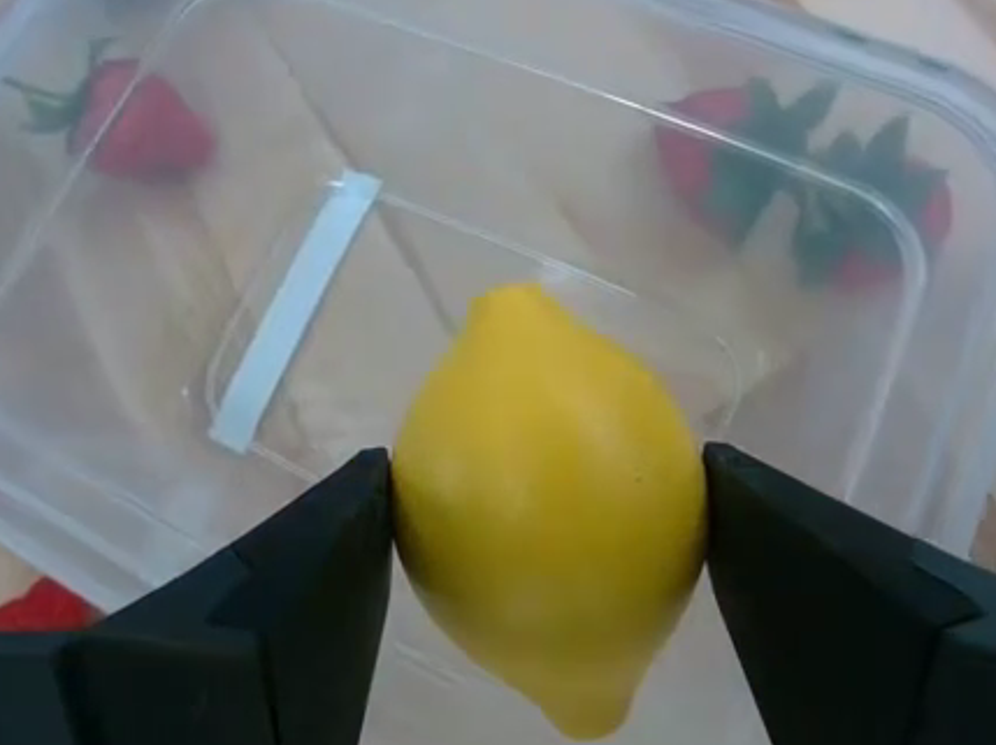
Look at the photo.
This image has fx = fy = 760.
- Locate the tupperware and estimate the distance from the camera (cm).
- (419, 251), 20.4 cm
